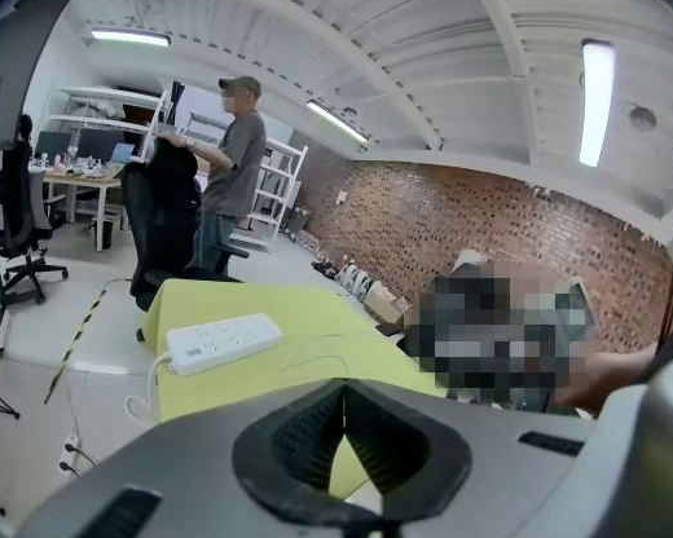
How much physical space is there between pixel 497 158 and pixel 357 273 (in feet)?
9.102

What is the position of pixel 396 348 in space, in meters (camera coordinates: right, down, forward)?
(0.192, 0.252, 0.573)

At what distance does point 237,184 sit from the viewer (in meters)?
1.081

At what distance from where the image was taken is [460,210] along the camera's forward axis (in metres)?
2.362

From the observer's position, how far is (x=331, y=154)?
5044mm

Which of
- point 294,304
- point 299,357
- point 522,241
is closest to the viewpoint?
point 299,357

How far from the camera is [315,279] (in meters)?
3.129

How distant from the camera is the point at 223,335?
0.328 meters

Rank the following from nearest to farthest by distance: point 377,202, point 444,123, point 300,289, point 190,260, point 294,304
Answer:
point 294,304 < point 300,289 < point 190,260 < point 444,123 < point 377,202

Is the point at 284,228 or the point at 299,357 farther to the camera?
the point at 284,228

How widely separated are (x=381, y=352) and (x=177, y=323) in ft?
1.694

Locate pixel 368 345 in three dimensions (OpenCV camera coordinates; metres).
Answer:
(0.092, 0.224, 0.535)

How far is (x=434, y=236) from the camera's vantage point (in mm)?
2615

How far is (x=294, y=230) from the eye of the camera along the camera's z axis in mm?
5314

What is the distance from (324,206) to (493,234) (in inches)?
148.05

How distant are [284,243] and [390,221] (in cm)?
248.9

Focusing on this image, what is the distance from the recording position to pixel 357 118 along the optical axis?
322.6 centimetres

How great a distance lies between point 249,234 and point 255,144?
313.4 centimetres

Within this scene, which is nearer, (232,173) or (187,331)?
(187,331)

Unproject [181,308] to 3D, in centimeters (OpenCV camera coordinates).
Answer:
(-36.0, 8.5, 38.1)

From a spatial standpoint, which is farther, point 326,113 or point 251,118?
point 326,113

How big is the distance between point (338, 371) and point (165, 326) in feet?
1.247

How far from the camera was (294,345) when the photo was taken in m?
0.425
